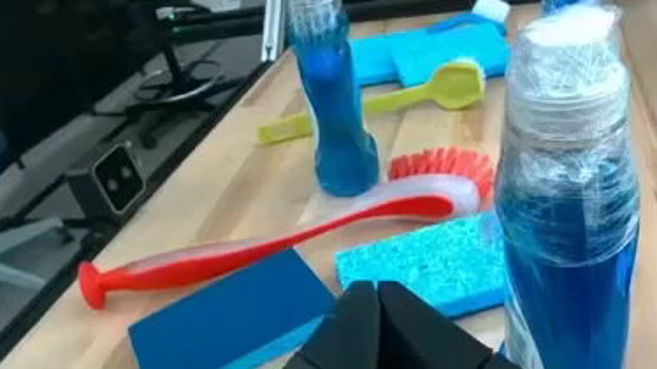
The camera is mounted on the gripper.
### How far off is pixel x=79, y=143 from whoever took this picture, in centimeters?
293.6 centimeters.

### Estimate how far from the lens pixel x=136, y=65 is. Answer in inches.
141.0 inches.

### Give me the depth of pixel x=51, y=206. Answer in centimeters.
238.2 centimeters.

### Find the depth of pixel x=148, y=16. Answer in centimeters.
84.8 centimeters.

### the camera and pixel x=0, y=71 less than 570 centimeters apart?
Yep.

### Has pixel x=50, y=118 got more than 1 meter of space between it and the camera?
Yep.

